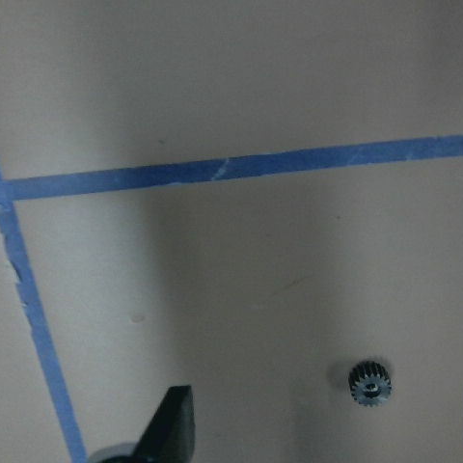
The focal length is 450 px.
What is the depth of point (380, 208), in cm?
21.3
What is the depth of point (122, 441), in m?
0.25
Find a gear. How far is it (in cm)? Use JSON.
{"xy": [369, 380], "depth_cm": 23.3}
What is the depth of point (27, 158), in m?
0.20
